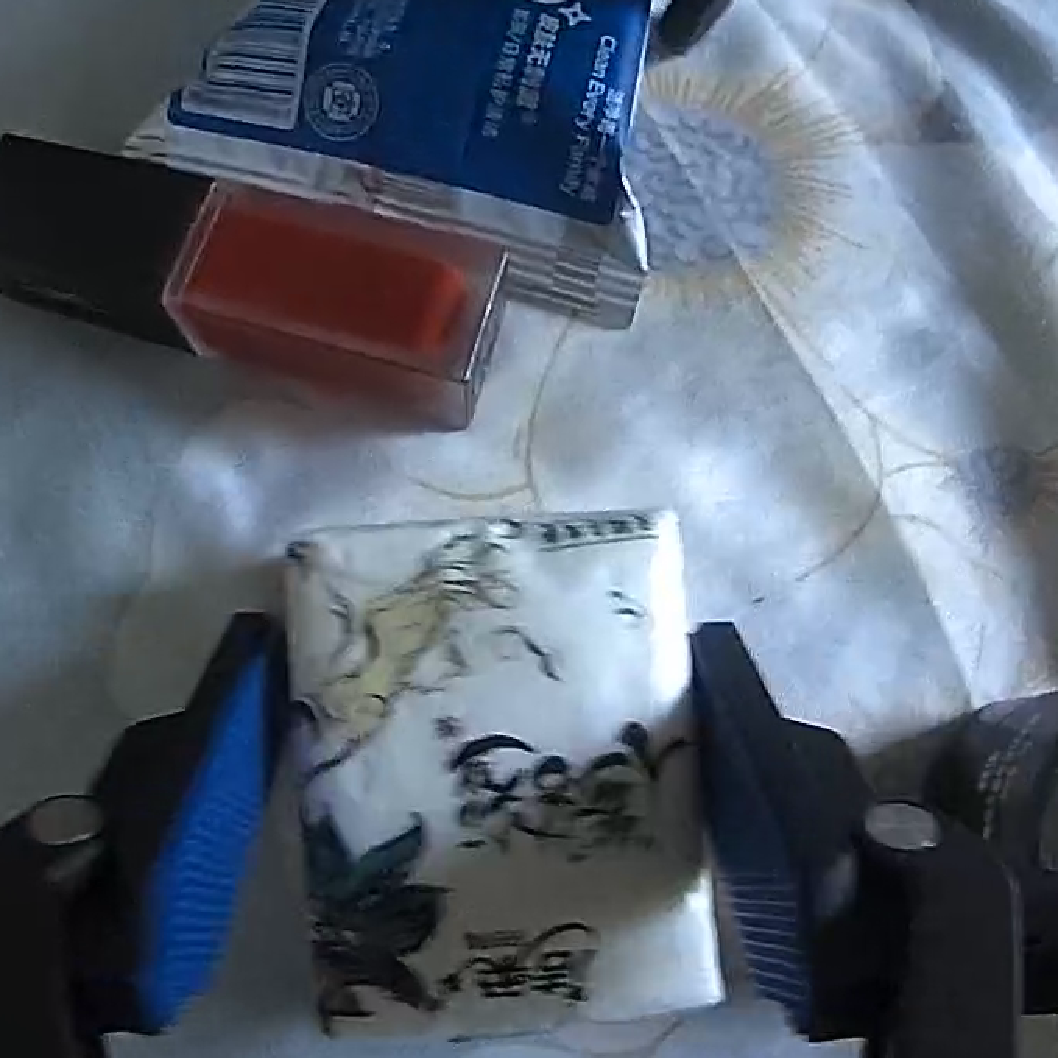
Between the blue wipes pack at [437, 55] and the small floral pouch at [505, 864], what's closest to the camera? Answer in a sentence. It looks like the small floral pouch is nearer.
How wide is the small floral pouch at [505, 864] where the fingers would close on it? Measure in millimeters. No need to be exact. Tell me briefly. roughly 45 millimetres
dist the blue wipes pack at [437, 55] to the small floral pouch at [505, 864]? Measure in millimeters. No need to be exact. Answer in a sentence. They're about 122 millimetres apart.
